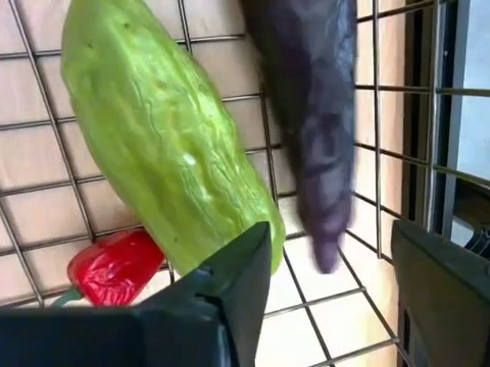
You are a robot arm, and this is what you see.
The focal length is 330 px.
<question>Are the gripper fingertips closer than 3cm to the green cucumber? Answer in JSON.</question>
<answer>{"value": false}</answer>
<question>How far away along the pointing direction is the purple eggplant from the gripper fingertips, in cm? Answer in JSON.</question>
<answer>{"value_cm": 3}</answer>
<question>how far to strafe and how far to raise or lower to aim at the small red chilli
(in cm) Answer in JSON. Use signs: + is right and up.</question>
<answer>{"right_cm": -8, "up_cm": -2}</answer>
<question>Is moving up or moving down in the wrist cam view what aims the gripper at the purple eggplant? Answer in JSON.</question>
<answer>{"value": "up"}</answer>
